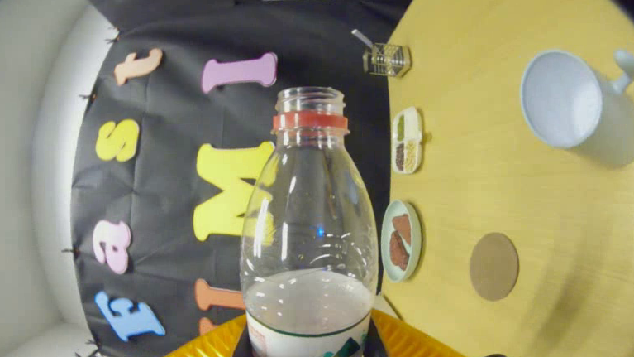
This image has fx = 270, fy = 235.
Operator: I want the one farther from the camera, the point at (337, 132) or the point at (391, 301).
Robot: the point at (391, 301)
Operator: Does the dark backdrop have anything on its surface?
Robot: Yes, it has large, colourful cut-out letters on it.
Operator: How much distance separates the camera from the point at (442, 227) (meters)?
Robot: Its depth is about 0.444m.
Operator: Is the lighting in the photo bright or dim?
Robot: The scene is brightly lit.
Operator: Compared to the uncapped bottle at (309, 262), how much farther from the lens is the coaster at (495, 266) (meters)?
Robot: Roughly 0.179m.
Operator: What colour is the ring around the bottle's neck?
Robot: Red-orange
